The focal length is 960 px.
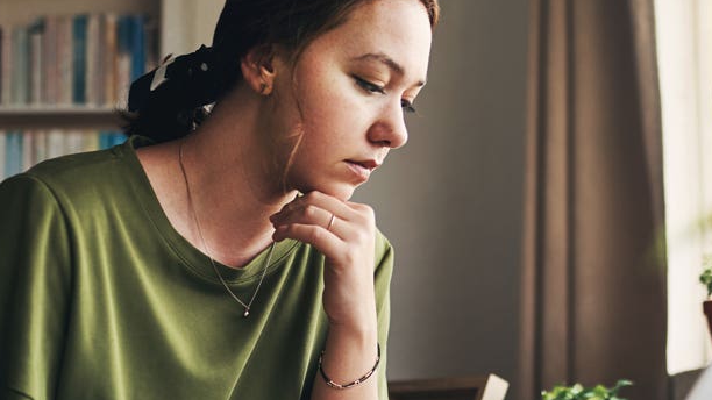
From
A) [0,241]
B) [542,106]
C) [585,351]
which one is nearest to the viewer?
[0,241]

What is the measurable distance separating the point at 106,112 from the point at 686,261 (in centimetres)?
181

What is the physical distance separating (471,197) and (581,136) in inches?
31.8

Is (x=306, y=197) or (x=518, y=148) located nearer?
(x=306, y=197)

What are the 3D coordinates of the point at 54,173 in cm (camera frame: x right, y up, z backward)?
(-33, 3, -108)

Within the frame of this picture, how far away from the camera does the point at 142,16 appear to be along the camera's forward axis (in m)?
3.02

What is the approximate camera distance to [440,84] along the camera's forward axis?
298cm

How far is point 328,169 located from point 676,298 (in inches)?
35.0

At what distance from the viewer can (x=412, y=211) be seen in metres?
2.93

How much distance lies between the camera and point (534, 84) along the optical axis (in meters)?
2.47

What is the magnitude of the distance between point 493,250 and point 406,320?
336 millimetres

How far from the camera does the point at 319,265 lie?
1.31 metres

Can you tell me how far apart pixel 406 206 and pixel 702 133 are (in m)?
1.11

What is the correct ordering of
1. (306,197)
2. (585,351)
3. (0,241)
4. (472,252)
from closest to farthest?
1. (0,241)
2. (306,197)
3. (585,351)
4. (472,252)

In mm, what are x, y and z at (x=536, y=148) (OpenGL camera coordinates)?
(456, 129, -2421)

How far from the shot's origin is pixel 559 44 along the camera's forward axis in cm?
232

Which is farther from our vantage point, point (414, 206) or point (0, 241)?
point (414, 206)

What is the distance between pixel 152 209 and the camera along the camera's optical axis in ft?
3.70

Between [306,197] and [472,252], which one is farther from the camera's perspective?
[472,252]

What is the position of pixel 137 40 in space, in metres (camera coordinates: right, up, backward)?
(-0.65, 0.48, -2.99)

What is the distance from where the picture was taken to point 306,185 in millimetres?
1222

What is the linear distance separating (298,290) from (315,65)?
289mm

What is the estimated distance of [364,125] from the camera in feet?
3.92
